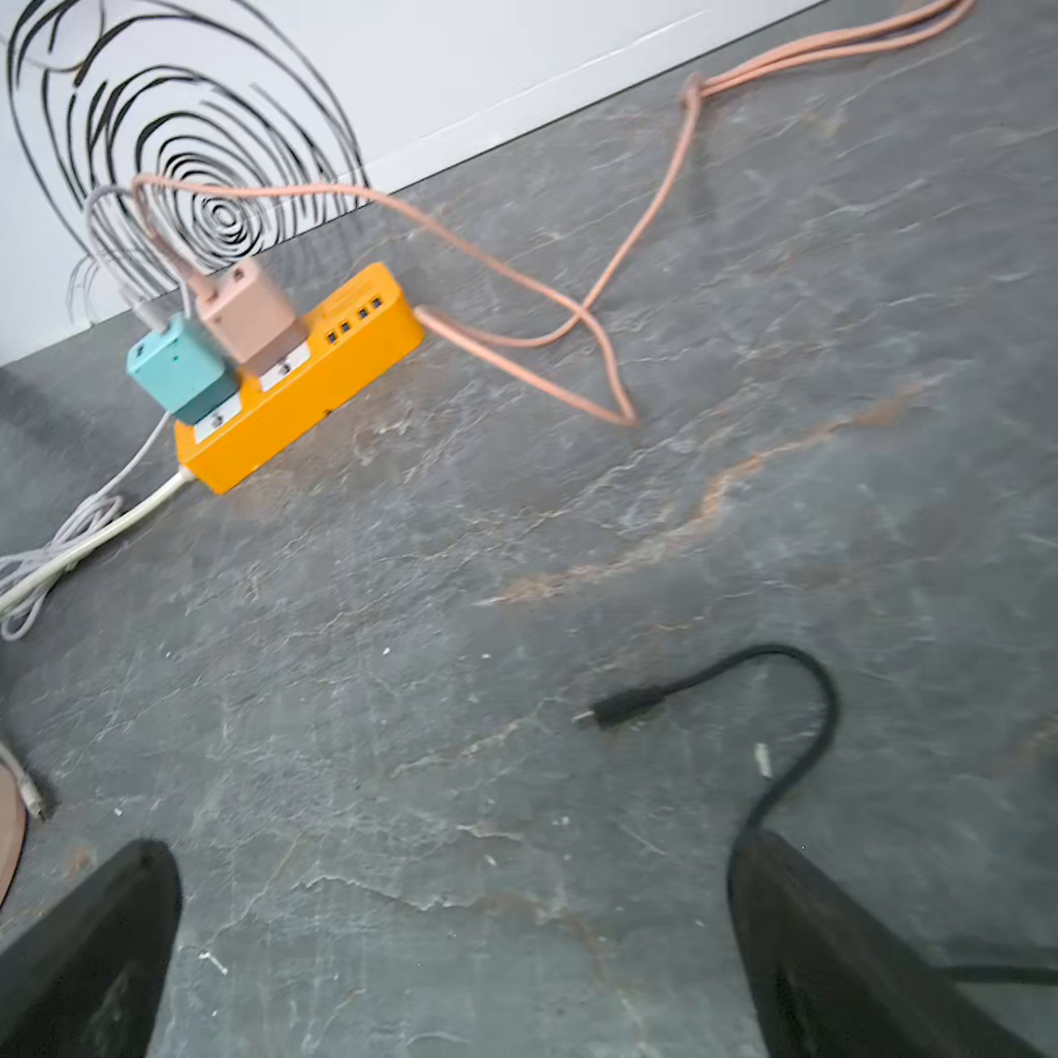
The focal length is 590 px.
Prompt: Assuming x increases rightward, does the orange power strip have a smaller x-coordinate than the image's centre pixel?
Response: yes

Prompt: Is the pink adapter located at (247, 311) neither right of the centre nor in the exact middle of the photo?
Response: yes

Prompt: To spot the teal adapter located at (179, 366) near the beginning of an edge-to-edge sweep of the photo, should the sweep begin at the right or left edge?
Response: left

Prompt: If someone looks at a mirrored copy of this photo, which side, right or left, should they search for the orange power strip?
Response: right

